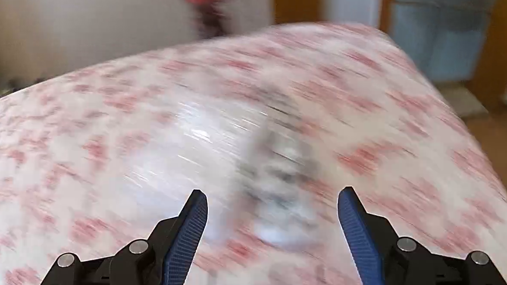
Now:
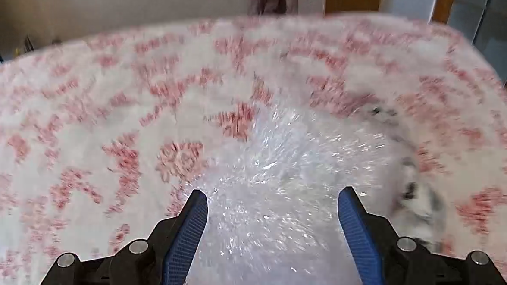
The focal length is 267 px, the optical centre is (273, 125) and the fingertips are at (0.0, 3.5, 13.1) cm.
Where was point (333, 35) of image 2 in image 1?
[253, 47]
